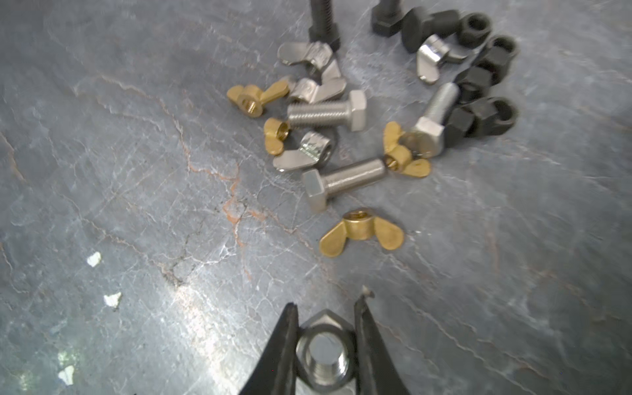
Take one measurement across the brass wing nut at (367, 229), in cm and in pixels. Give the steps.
Physical size: about 4.4 cm
Edge pixels: (323, 235), (398, 226)
Size in pixels = sqrt((398 - 323)^2 + (235 - 226)^2) = 76 px
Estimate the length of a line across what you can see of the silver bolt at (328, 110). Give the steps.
Physical size: about 5.0 cm
Edge pixels: (287, 110), (366, 110)
Size in pixels = 366 - 287 = 79 px
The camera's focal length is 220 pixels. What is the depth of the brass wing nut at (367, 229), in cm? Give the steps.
Depth = focal length * physical size / size in pixels = 220 * 4.4 / 76 = 12.7 cm
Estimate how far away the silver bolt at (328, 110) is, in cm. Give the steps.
Depth = focal length * physical size / size in pixels = 220 * 5.0 / 79 = 13.9 cm
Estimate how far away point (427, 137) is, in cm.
13.3
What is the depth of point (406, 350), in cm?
12.1
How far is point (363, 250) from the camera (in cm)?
13.7
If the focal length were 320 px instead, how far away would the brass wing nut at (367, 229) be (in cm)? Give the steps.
Depth = focal length * physical size / size in pixels = 320 * 4.4 / 76 = 18.5 cm
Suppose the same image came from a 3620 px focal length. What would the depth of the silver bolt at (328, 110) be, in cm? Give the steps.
Depth = focal length * physical size / size in pixels = 3620 * 5.0 / 79 = 229.1 cm
